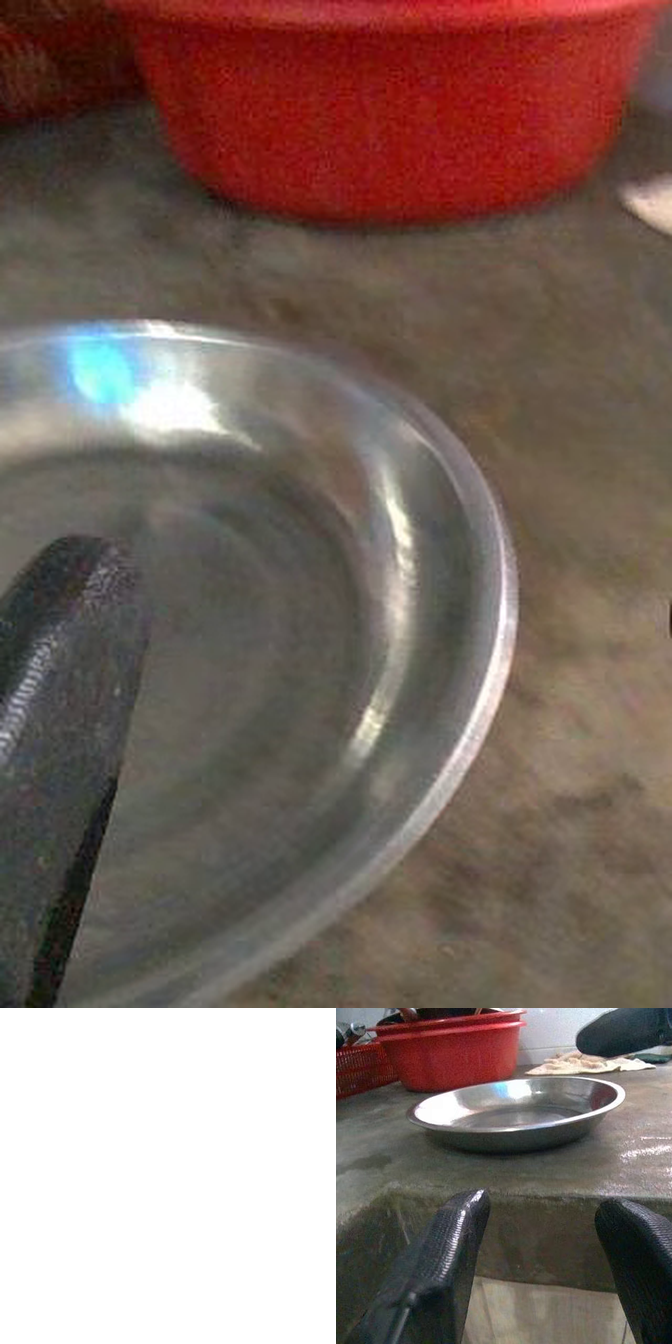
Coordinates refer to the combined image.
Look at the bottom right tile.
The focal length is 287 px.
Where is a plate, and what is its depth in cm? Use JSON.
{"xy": [518, 1113], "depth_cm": 30.2}
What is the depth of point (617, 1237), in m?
0.086
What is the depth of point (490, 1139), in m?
0.190
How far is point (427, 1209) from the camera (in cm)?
18.5
